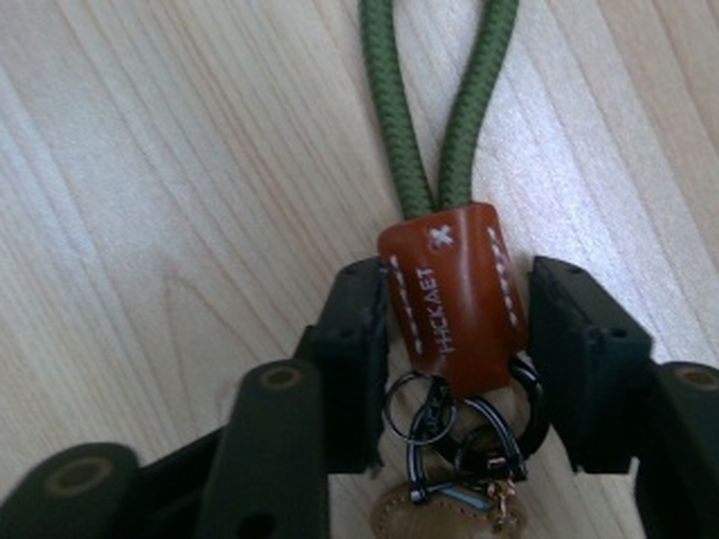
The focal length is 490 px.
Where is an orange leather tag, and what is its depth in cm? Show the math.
Pixel: (443, 252)
Endpoints: (432, 214), (481, 392)
Span in the image = sqrt((481 - 432)^2 + (392 - 214)^2) = 185 px
True span: about 3.2 cm
Depth = focal length * true span / span in the image = 490 * 3.2 / 185 = 8.5 cm
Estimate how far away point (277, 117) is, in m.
0.11
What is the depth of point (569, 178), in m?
0.11
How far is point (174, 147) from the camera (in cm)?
10.7
